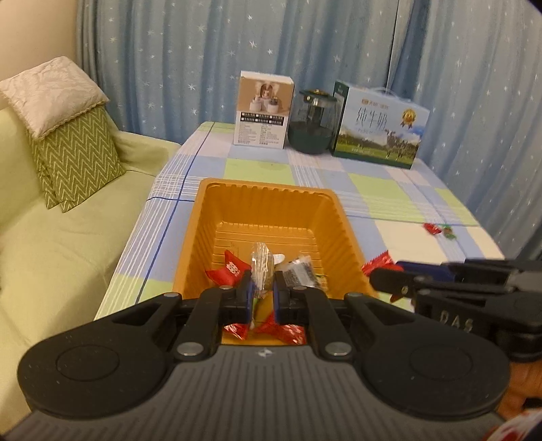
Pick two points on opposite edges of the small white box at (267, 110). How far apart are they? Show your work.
Physical size ≈ 13.2 cm
Opposite edges: (236, 107), (289, 113)
Size in pixels = √((289 - 236)² + (113 - 107)²) = 53 px
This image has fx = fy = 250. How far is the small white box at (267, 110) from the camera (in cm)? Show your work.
Distance = focal length × physical size / size in pixels = 250 × 13.2 / 53 = 62.3 cm
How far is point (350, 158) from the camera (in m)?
0.674
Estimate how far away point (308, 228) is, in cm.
41.6
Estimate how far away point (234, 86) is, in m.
0.920
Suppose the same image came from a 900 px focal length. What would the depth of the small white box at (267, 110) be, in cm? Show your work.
Distance = focal length × physical size / size in pixels = 900 × 13.2 / 53 = 224.2 cm
